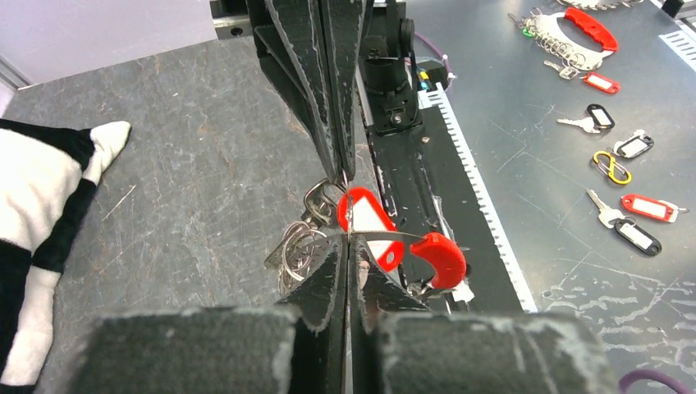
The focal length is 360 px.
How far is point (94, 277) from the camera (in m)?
0.474
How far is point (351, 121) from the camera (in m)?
0.152
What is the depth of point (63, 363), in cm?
41.8
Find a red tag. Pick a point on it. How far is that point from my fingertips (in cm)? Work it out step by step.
Where the fingertips would meet: pixel (348, 242), depth: about 14.9 cm
Red tag: pixel (597, 81), depth: about 50.2 cm
Ahead = object depth - fingertip depth = 50.2 - 14.9 = 35.3 cm
Right of the fingertips: about 35.1 cm
Down from the fingertips: about -18.5 cm
Total distance = sqrt(ahead^2 + right^2 + down^2) = sqrt(35.3^2 + 35.1^2 + (-18.5)^2) = 53.1 cm
